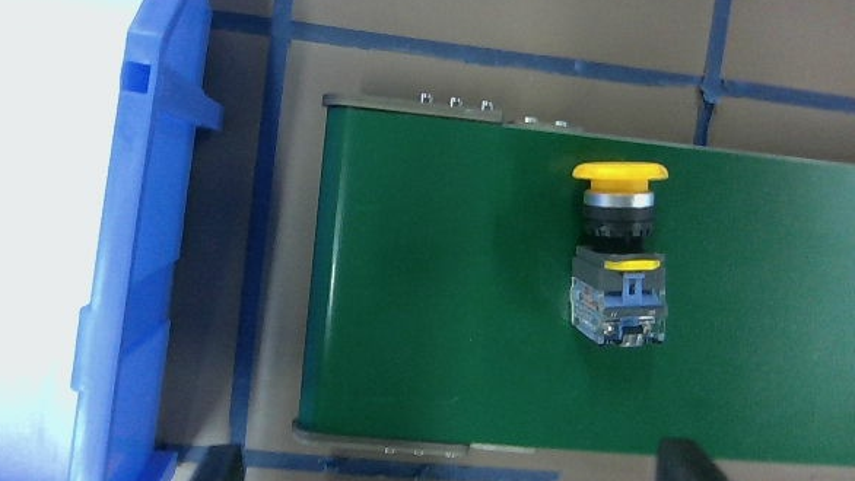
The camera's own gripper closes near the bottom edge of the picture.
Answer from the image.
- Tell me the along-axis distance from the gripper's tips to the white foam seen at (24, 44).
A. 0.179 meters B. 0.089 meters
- A. 0.179 meters
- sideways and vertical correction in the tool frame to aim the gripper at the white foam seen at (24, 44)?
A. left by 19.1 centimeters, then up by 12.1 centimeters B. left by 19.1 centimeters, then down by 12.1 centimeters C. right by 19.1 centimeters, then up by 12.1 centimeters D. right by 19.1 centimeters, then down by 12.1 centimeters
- A. left by 19.1 centimeters, then up by 12.1 centimeters
